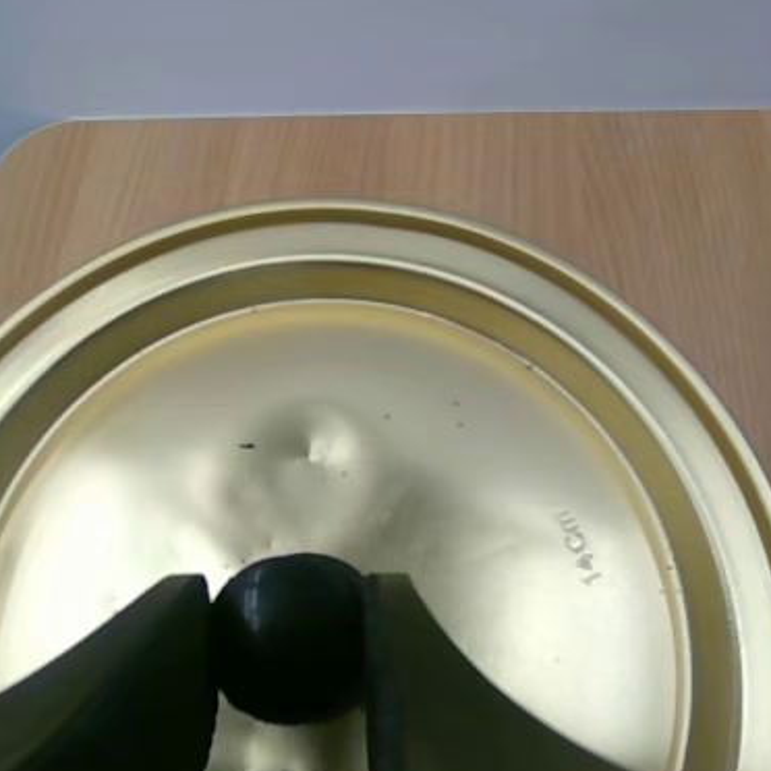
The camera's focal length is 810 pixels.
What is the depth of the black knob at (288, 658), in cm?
11.6
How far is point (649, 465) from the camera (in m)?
0.15
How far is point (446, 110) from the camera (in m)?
0.44
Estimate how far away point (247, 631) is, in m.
0.11
